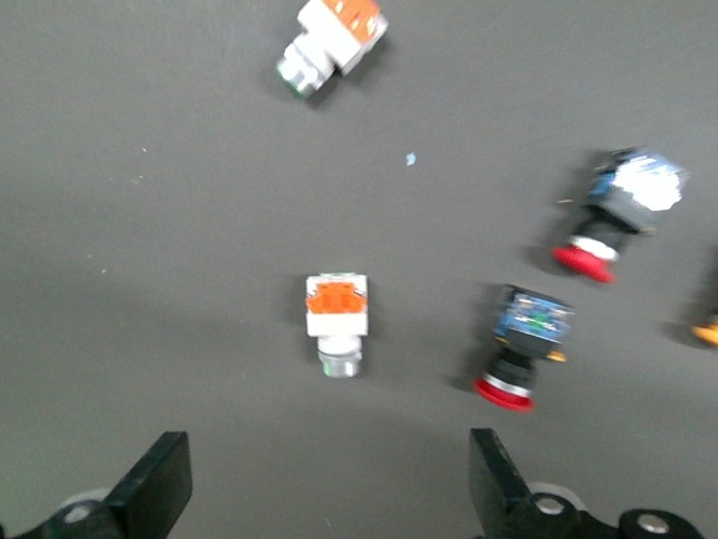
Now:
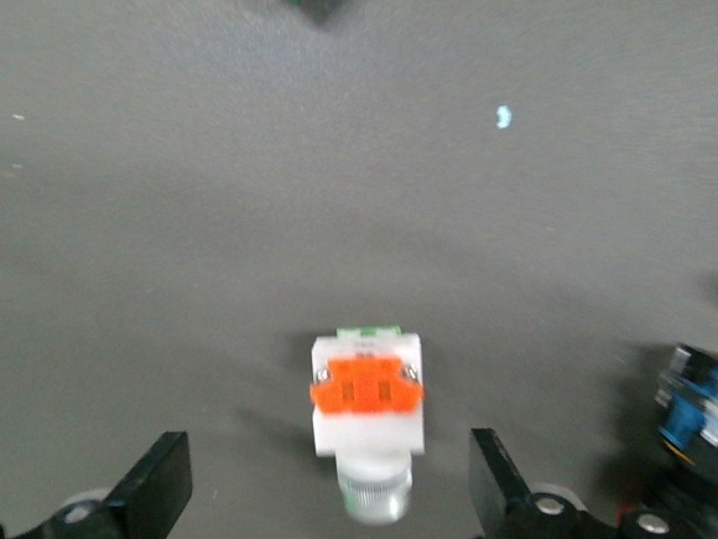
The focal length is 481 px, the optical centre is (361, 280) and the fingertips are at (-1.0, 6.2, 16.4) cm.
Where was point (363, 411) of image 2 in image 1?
[334, 313]
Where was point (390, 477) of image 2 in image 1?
[349, 351]
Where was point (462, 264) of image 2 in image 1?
[389, 237]
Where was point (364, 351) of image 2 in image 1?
[335, 280]
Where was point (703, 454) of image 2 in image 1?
[512, 337]
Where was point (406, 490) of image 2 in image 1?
[358, 360]
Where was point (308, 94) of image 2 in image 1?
[308, 144]
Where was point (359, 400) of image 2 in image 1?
[332, 307]
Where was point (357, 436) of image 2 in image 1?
[330, 327]
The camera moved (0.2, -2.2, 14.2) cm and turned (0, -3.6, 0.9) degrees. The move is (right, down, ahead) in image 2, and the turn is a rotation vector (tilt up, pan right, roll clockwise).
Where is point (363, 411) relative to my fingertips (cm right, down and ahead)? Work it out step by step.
Match in image 1: (334, 313)
Lens distortion: small
With the camera's turn undone = (334, 313) rotated by (0, 3.6, -0.9) degrees = (365, 313)
Parallax in y = 313 − 411 = -98 px
Pixels from centre = 313 − 280 = 33 px
Depth = (focal length × move down − pixels from centre × move ahead) ÷ parallax = (481 × (-2.2) − 33 × 14.2) ÷ (-98) = (-1058.2 − 468.6) ÷ (-98) = -1526.8 ÷ (-98) = 15.6 cm
Right of the camera = (x − centre x) × depth ÷ focal length = (363 − 361) × 15.6 ÷ 481 = 0.1 cm
Down from the camera = (y − centre y) × depth ÷ focal length = (411 − 280) × 15.6 ÷ 481 = 4.2 cm
Offset = (right, down, depth) − fingertips = (0.1, 4.2, 15.6) − (-1.0, 6.2, 16.4) = (1.1, -2.0, -0.8) cm
Between the fingers? no
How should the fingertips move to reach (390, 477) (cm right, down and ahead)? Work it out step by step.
Match in image 1: (349, 351)
Lens distortion: small
With the camera's turn undone = (349, 351) rotated by (0, 3.6, -0.9) degrees = (380, 351)
Parallax in y = 351 − 477 = -126 px
Pixels from centre = 351 − 280 = 71 px
Depth = (focal length × move down − pixels from centre × move ahead) ÷ parallax = (481 × (-2.2) − 71 × 14.2) ÷ (-126) = (-1058.2 − 1008.2) ÷ (-126) = -2066.4 ÷ (-126) = 16.4 cm
Right of the camera = (x − centre x) × depth ÷ focal length = (390 − 361) × 16.4 ÷ 481 = 1.0 cm
Down from the camera = (y − centre y) × depth ÷ focal length = (477 − 280) × 16.4 ÷ 481 = 6.7 cm
Offset = (right, down, depth) − fingertips = (1.0, 6.7, 16.4) − (-1.0, 6.2, 16.4) = (2.0, 0.5, 0.0) cm
Between the fingers? maybe
